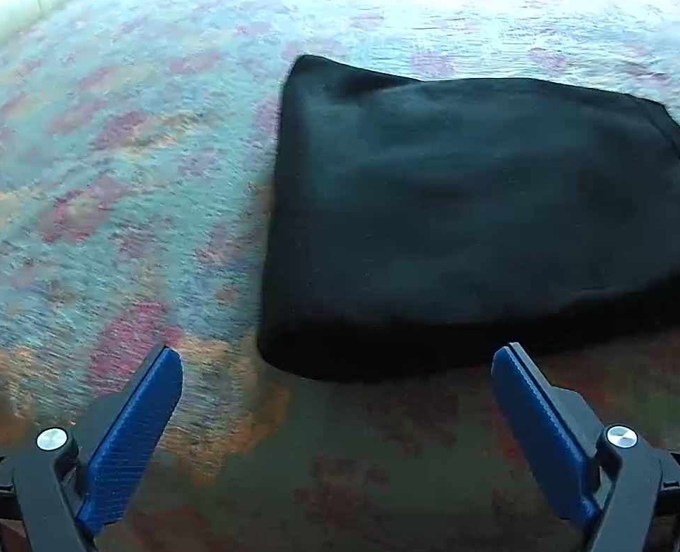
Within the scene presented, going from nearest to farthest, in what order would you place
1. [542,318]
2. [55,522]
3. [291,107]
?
[55,522], [542,318], [291,107]

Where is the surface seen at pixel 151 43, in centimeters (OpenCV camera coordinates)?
(-28.0, -33.7, 52.4)

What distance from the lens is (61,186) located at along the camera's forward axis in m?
0.33

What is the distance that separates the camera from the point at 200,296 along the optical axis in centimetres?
25.1

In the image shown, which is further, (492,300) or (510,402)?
(492,300)

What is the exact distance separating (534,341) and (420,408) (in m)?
0.07

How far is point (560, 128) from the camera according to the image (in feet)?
0.89

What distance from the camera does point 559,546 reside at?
6.16 inches

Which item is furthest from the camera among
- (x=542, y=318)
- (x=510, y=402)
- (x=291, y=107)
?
(x=291, y=107)

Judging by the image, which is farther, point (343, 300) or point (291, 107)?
point (291, 107)

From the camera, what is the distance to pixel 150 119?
1.267ft

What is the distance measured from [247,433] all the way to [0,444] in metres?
0.17

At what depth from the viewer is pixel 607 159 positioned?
0.820ft

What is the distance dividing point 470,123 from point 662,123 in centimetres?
18.2

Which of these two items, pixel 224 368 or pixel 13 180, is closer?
pixel 224 368

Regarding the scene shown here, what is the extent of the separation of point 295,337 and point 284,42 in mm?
429

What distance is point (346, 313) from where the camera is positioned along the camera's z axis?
0.19m

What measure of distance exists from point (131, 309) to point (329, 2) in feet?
1.86

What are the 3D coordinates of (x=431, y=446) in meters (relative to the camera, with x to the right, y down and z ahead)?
(0.043, 0.082, 0.191)

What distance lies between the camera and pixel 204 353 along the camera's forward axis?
0.23 meters

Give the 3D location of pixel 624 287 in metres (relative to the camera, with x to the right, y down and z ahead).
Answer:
(0.147, 0.009, 0.188)

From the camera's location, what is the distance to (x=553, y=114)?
0.28 meters

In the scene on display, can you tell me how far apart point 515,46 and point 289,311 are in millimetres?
468
